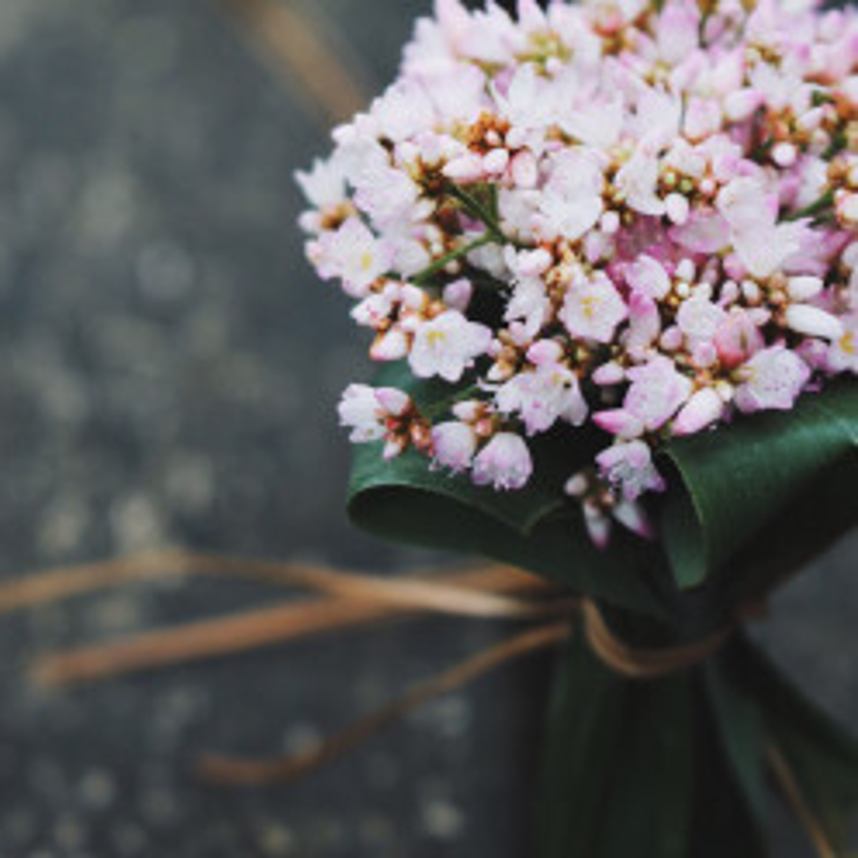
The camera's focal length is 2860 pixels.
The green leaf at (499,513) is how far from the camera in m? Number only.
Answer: 0.259
